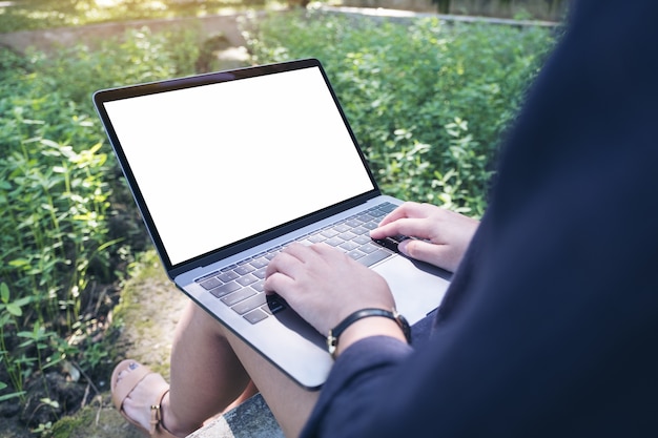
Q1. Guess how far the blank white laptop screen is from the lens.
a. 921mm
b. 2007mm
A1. a

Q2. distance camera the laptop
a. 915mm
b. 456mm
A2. a

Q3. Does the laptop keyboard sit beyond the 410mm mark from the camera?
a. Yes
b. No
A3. a

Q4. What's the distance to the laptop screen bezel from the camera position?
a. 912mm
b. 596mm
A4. a

